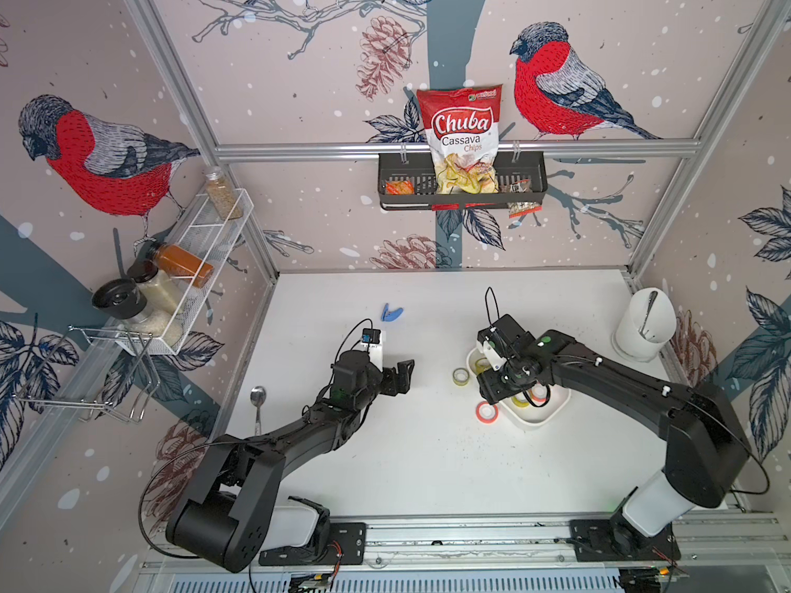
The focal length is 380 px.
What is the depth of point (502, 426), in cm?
90.4
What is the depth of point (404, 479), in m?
0.845
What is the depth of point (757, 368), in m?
0.811
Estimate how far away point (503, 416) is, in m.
0.920
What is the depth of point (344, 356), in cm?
71.2
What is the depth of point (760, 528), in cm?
77.0
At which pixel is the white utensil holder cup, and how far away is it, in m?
(646, 326), 0.976 m
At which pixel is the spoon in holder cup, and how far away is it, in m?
(652, 299), 0.964 m
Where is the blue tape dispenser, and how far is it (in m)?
(388, 315), 1.092 m
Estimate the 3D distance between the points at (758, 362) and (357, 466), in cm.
89.5
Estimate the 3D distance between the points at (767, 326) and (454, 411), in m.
0.688
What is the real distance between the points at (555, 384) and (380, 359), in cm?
36.4
